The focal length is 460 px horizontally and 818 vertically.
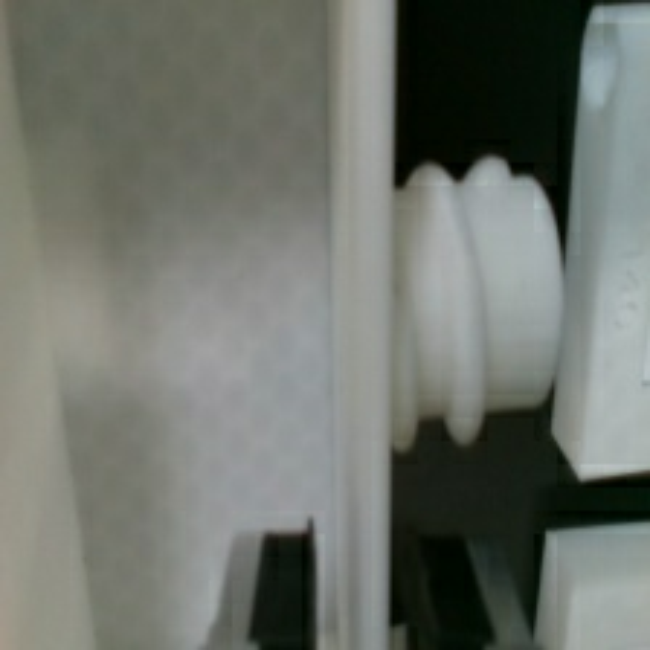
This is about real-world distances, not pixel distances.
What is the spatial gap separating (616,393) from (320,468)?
0.07 meters

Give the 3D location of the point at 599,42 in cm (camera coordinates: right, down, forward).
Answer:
(5.2, -3.0, 8.9)

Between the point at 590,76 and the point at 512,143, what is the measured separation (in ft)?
0.05

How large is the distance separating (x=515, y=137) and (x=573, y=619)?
0.07 metres

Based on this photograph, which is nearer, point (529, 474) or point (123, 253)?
point (123, 253)

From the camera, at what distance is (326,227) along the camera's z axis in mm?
98

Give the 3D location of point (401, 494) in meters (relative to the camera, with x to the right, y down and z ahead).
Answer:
(0.018, 0.024, 0.114)

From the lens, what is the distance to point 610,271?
0.307 ft

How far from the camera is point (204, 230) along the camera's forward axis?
3.78 inches

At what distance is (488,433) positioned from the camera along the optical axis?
0.11 metres

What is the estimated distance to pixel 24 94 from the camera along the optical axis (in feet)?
0.29

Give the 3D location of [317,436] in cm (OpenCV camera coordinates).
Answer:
(-0.3, 1.5, 10.8)

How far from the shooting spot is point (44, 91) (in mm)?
88

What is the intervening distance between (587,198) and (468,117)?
26 millimetres

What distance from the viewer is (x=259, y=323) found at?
0.10 metres

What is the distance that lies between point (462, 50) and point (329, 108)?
0.092 ft

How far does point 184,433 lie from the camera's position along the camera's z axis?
0.344 ft

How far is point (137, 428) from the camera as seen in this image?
0.340 ft

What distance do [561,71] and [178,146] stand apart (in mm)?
79
